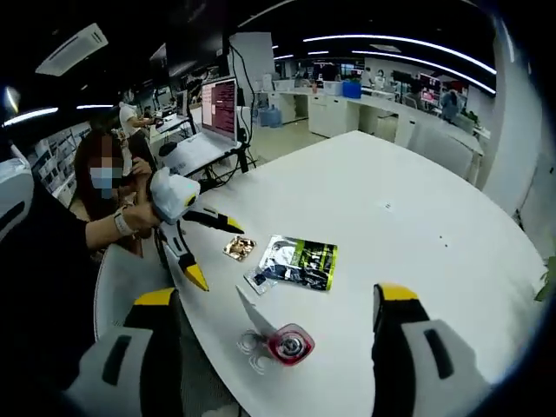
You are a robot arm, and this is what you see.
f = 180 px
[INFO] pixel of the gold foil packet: (238, 248)
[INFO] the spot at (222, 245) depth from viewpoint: 43.9 cm
